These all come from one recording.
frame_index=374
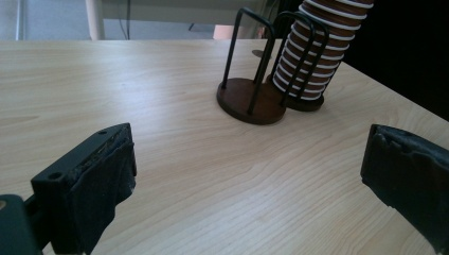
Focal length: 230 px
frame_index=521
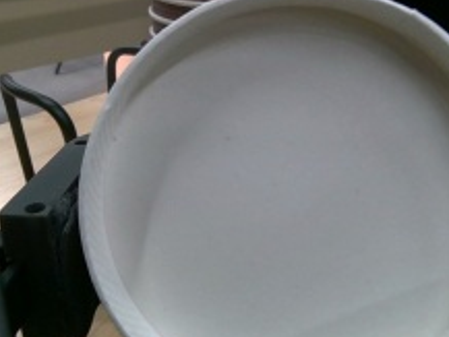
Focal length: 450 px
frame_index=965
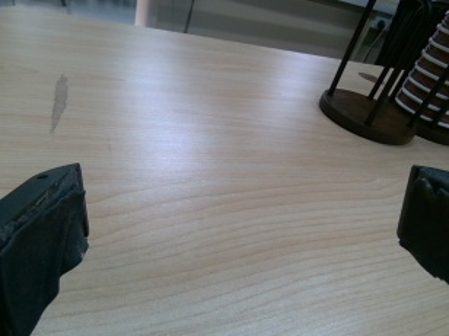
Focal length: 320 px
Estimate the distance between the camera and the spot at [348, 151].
293 mm
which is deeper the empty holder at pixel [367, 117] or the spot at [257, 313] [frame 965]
the empty holder at pixel [367, 117]
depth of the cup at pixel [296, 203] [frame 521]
82 mm
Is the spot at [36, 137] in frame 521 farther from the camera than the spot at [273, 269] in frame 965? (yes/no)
yes
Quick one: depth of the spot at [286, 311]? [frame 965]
144 mm
